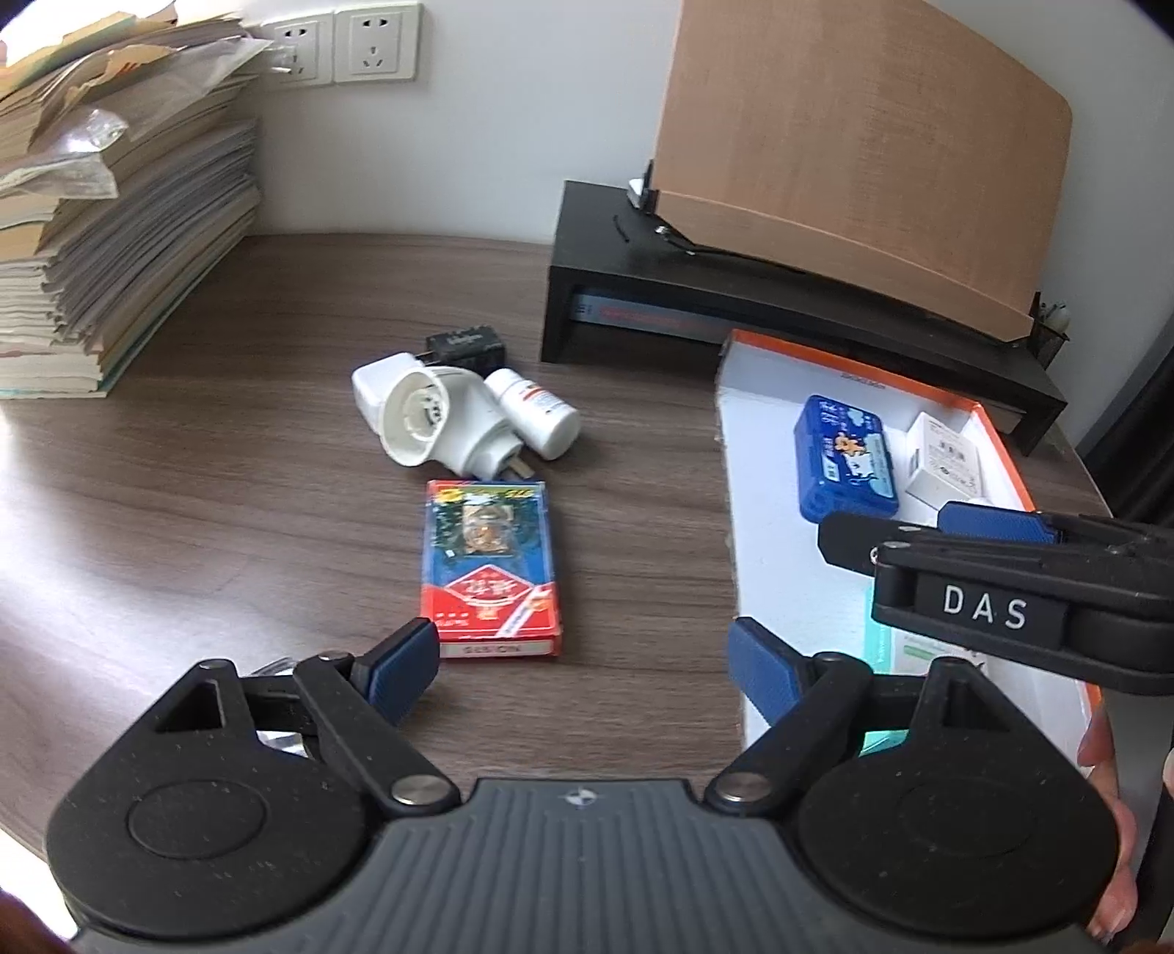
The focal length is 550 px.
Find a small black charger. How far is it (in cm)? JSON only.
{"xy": [464, 344], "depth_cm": 34.1}
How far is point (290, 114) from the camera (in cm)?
38.5
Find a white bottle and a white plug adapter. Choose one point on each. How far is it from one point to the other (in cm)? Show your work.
White bottle: pixel (535, 410), depth ≈ 29.6 cm
White plug adapter: pixel (434, 418), depth ≈ 26.7 cm
Gap across the image ≈ 5.0 cm
Depth gap = 29.6 - 26.7 = 2.9 cm
Straight-line distance = sqrt(gap across the image^2 + depth gap^2) = sqrt(5.0^2 + 2.9^2) = 5.8 cm
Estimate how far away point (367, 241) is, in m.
0.473
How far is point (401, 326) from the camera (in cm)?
38.1
